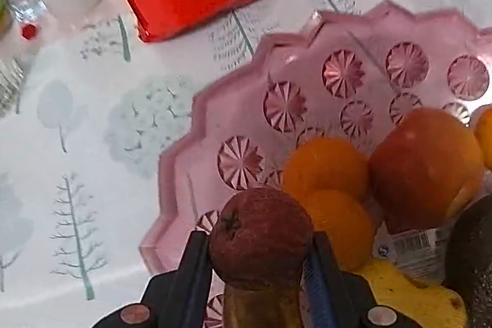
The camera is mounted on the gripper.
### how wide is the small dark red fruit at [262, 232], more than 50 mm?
Nope

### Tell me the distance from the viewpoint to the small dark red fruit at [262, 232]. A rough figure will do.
10 cm

